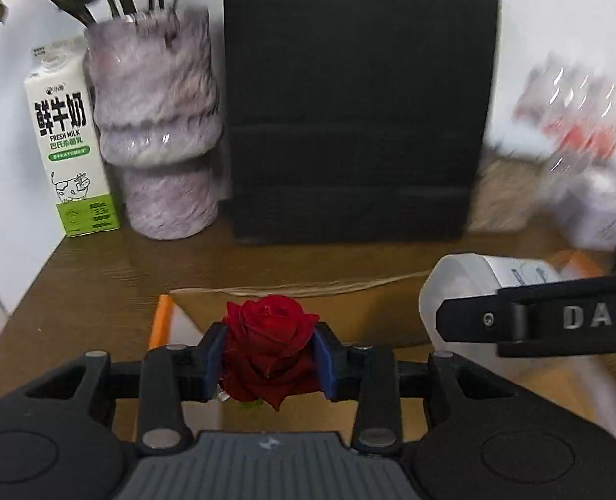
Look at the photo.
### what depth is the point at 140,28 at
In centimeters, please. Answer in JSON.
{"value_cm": 24.6}

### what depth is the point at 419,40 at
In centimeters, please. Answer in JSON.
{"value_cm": 27.7}

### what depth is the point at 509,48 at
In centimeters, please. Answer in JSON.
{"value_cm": 37.1}

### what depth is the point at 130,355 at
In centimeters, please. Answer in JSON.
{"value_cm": 26.1}

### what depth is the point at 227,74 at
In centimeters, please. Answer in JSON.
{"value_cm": 29.2}

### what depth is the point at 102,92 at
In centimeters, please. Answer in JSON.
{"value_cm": 28.2}

